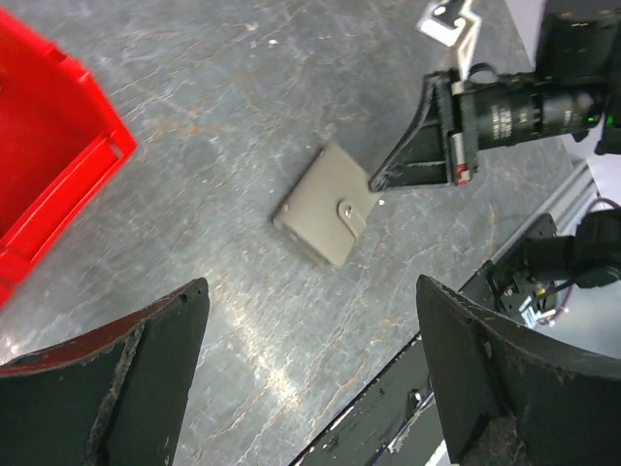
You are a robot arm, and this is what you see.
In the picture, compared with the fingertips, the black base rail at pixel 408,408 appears lower.
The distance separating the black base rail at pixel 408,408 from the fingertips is 32.5 cm.
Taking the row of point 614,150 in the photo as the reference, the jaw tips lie below it.
